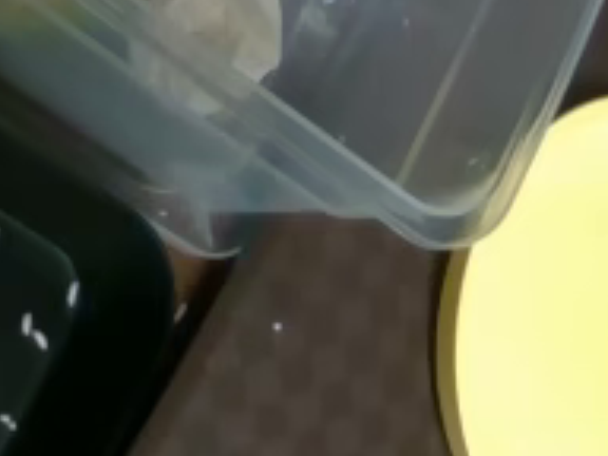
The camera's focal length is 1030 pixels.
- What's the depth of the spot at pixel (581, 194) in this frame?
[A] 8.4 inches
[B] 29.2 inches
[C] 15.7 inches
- [C] 15.7 inches
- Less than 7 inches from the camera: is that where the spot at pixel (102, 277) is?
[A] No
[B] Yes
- [A] No
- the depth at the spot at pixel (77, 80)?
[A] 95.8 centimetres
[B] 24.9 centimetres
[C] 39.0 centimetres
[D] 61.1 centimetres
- [B] 24.9 centimetres
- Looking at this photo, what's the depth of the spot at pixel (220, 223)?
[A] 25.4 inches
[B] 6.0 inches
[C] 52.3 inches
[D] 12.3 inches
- [D] 12.3 inches
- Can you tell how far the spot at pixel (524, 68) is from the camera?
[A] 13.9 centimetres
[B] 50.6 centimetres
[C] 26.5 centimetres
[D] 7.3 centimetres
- [C] 26.5 centimetres
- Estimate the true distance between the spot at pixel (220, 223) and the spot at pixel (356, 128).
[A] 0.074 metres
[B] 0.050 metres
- [B] 0.050 metres
